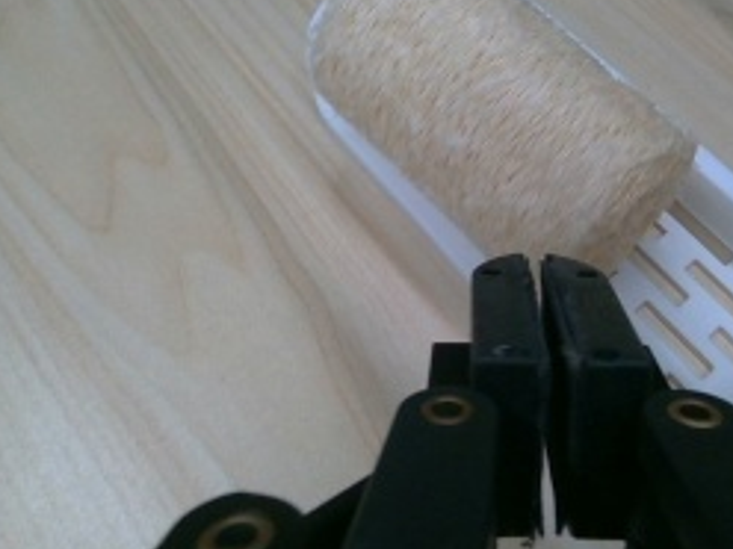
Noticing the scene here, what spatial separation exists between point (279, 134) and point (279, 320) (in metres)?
0.06

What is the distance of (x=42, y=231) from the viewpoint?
0.18m

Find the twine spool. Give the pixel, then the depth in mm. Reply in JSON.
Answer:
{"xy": [495, 107], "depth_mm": 127}

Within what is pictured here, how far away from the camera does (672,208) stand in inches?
6.22

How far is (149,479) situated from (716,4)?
0.21 m

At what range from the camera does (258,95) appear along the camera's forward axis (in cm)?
18.9

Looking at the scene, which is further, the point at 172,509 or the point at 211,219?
the point at 211,219

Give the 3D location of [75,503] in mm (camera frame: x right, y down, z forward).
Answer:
(-60, 48, 147)

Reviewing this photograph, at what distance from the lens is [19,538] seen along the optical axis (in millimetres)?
146

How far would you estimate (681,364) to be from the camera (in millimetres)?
142

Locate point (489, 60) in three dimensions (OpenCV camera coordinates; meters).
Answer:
(0.025, -0.044, 0.127)

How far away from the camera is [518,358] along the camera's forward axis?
0.07 metres

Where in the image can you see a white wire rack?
[731, 293]

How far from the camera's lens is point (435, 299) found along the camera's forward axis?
0.16 meters

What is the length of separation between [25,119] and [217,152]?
56mm

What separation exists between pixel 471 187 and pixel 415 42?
0.03m

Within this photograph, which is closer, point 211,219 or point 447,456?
point 447,456

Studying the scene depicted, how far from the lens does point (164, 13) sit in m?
0.21

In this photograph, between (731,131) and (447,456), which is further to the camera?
(731,131)
